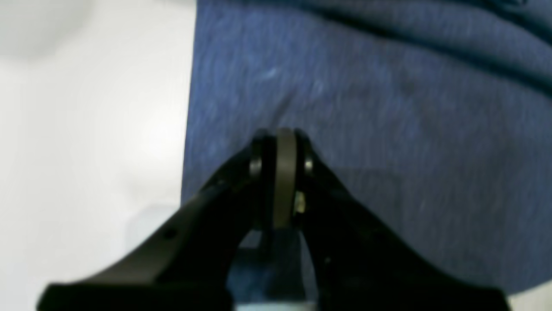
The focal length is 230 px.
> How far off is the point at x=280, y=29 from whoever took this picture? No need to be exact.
Somewhere near 0.14 m.
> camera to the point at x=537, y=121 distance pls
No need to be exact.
Somewhere near 0.15 m.
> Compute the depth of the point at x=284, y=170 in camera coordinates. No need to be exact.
The point at x=284, y=170 sits about 0.09 m away.
